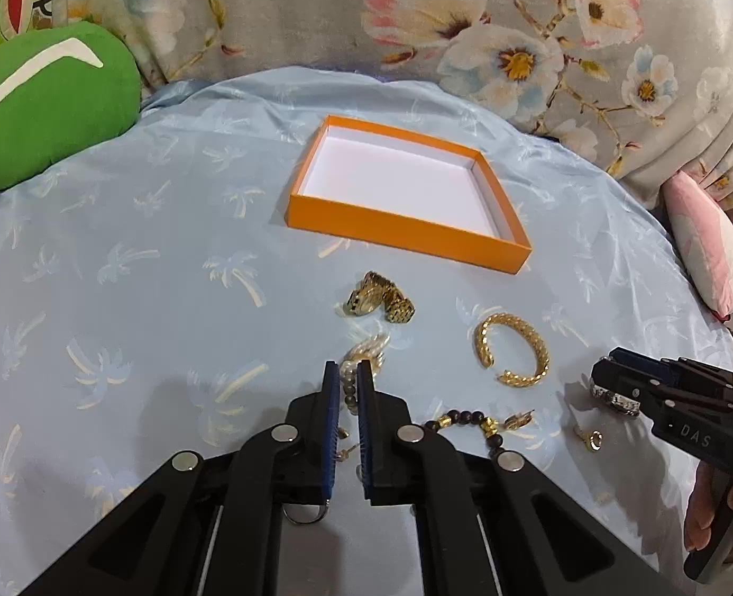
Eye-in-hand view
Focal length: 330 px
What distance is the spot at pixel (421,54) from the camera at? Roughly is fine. 16 in
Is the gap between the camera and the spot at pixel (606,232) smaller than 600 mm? Yep
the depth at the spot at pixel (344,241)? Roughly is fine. 10 in
